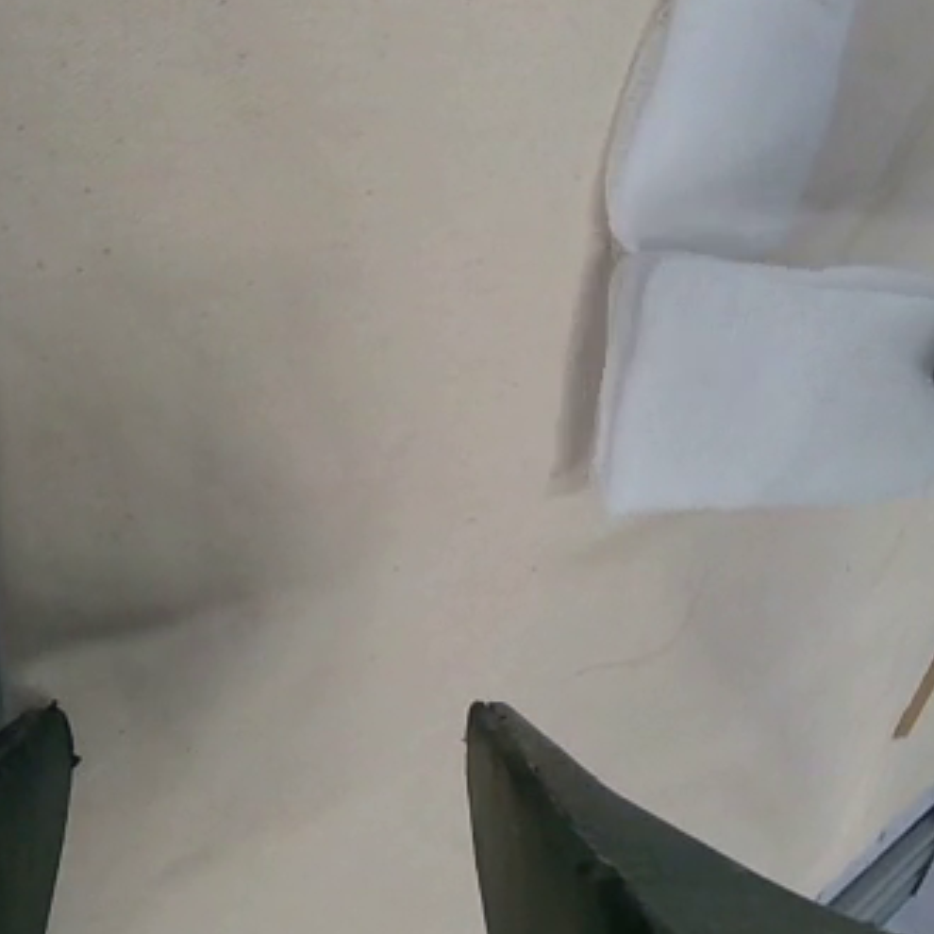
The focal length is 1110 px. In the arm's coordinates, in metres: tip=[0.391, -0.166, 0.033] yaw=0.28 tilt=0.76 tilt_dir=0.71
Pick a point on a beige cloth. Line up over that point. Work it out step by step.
Beige cloth: at (284, 100)
Spot straight below the gripper: (184, 649)
Gap right in the image ≈ 0.018 m
Gap up in the image ≈ 0.074 m
Image right, in the arm's axes = (cos(yaw), sin(yaw)) = (cos(0.28), sin(0.28)) = (0.961, 0.276)
Image up, in the arm's axes = (-sin(yaw), cos(yaw)) = (-0.276, 0.961)
Move = gap right × image right + gap up × image up = 0.018 × (0.961, 0.276) + 0.074 × (-0.276, 0.961) = (-0.003, 0.076) m
Goal = tip + move = (0.391, -0.166) + (-0.003, 0.076) = (0.388, -0.090) m
Length of the move = √((-0.003)² + 0.076²) = 0.076 m
Lined up already (within 0.02 m)? 0.076 ≥ 0.02, so no
